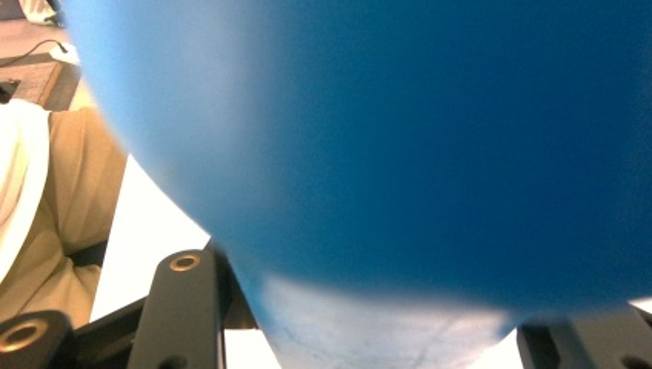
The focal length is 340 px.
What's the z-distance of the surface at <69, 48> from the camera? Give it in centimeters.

139.6 centimeters

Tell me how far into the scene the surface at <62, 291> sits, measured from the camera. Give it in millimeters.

289 millimeters

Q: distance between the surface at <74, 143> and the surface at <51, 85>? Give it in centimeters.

124.0 centimeters

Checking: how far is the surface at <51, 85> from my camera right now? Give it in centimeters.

126.7 centimeters

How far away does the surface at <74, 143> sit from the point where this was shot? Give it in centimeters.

35.8 centimeters

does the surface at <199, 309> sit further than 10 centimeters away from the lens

no

